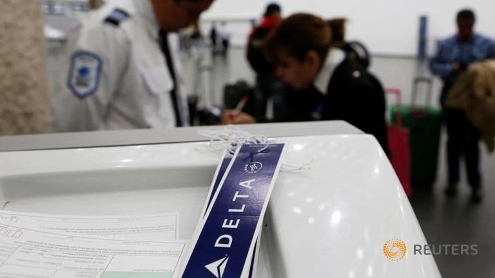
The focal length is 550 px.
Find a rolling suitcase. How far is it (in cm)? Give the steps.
Location: (421, 135)
Opposite edges: (417, 77), (425, 186)
Apparent span = sqrt((425 - 417)^2 + (186 - 77)^2) = 109 px
Actual span: about 98.0 cm
Distance from the camera = focal length * actual span / apparent span = 550 * 98.0 / 109 = 494.5 cm
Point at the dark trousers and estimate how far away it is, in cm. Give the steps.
Location: (461, 144)
Opposite edges: (446, 82), (471, 186)
Apparent span = sqrt((471 - 446)^2 + (186 - 82)^2) = 107 px
Actual span: about 94.0 cm
Distance from the camera = focal length * actual span / apparent span = 550 * 94.0 / 107 = 483.2 cm
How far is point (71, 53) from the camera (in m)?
2.71
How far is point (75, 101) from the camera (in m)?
2.72
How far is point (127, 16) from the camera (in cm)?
282.4
